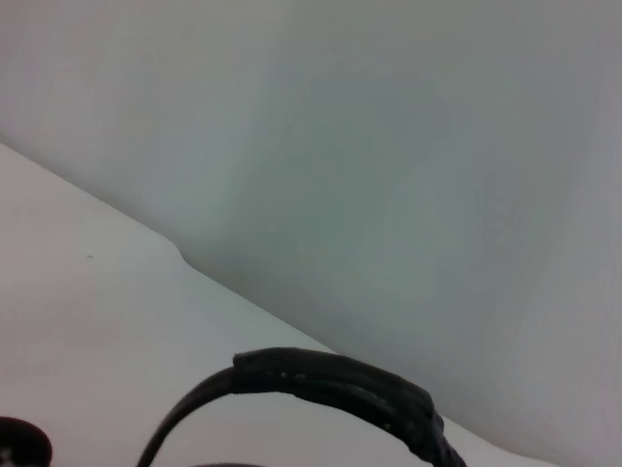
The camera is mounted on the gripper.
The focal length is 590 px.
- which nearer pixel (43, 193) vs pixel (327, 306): pixel (327, 306)
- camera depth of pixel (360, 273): 521 millimetres
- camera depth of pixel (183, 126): 611 millimetres
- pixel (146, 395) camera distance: 386 millimetres
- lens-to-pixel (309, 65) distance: 527 millimetres
